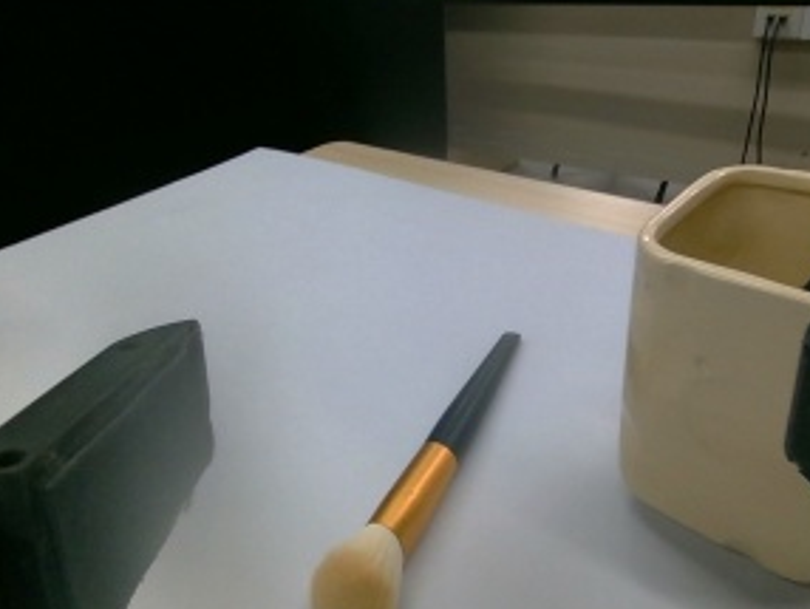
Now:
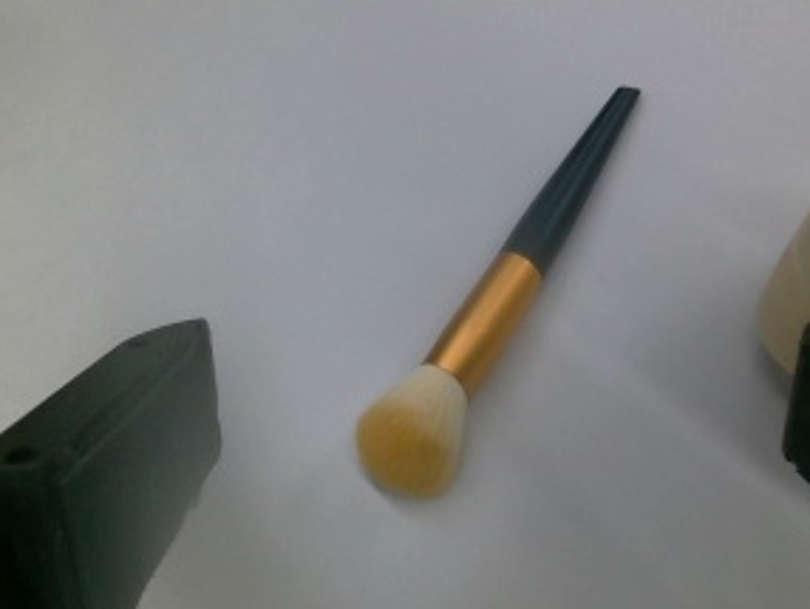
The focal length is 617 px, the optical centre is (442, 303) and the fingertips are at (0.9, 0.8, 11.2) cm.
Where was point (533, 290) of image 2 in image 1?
[452, 469]
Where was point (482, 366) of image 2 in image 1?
[415, 528]
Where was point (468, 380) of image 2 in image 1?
[404, 539]
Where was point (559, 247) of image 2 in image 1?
[469, 439]
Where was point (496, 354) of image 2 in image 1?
[425, 519]
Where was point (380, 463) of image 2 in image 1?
[333, 603]
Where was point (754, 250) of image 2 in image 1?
[610, 428]
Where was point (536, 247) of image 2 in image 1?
[452, 438]
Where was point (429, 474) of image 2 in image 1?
out of view
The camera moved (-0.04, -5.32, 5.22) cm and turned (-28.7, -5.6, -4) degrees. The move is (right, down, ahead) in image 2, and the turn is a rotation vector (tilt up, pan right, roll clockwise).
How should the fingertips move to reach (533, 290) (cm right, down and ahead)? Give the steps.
In image 1: (452, 469)
Lens distortion: small
With the camera's turn undone = (452, 469) rotated by (28.7, 5.6, 4) degrees = (513, 156)
Shift in y = 156 - 290 = -134 px
Pixels from centre = 156 - 303 = -147 px
Depth = (focal length × move down - pixels from centre × move ahead) / shift = (617 × (-5.32) - (-147) × 5.22) / (-134) = (-3282.44 - (-767.34)) / (-134) = -2515.1 / (-134) = 18.8 cm
Right of the camera = (x - centre x) × depth / focal length = (533 - 442) × 18.8 / 617 = 2.8 cm
Down from the camera = (y - centre y) × depth / focal length = (290 - 303) × 18.8 / 617 = -0.4 cm
From the fingertips = (right, down, depth) - fingertips = (2.8, -0.4, 18.8) - (0.9, 0.8, 11.2) = (1.9, -1.2, 7.6) cm
Would closing now pinch that exact spot? no
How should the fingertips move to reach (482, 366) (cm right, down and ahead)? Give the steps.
In image 1: (415, 528)
Lens distortion: small
With the camera's turn undone = (415, 528) rotated by (28.7, 5.6, 4) degrees = (472, 209)
Shift in y = 209 - 366 = -157 px
Pixels from centre = 209 - 303 = -94 px
Depth = (focal length × move down - pixels from centre × move ahead) / shift = (617 × (-5.32) - (-94) × 5.22) / (-157) = (-3282.44 - (-490.68)) / (-157) = -2791.76 / (-157) = 17.8 cm
Right of the camera = (x - centre x) × depth / focal length = (482 - 442) × 17.8 / 617 = 1.2 cm
Down from the camera = (y - centre y) × depth / focal length = (366 - 303) × 17.8 / 617 = 1.8 cm
From the fingertips = (right, down, depth) - fingertips = (1.2, 1.8, 17.8) - (0.9, 0.8, 11.2) = (0.3, 1.0, 6.6) cm
Would closing now pinch that exact spot? no
